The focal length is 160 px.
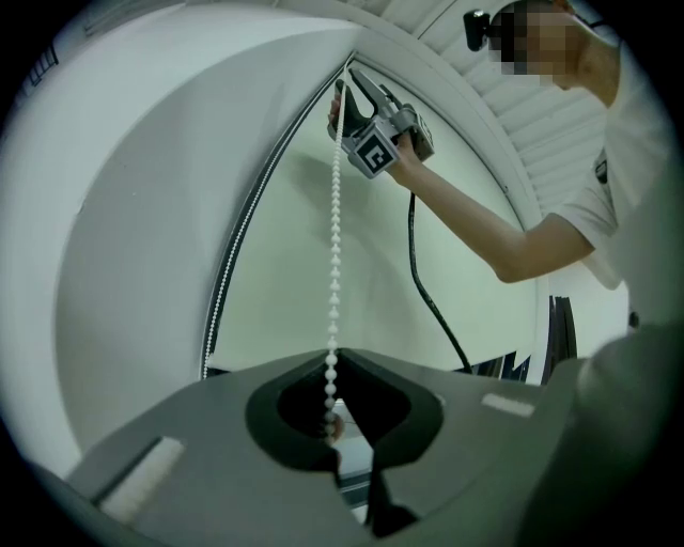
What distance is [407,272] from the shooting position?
0.984 ft

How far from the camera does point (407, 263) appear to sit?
0.996ft

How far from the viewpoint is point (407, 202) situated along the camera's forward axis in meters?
0.334

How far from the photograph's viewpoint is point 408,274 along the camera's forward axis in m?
0.301

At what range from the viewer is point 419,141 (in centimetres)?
22.5

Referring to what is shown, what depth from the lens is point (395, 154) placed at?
18.5cm

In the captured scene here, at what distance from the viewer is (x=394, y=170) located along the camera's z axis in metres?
0.222

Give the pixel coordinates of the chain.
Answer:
(333, 267)
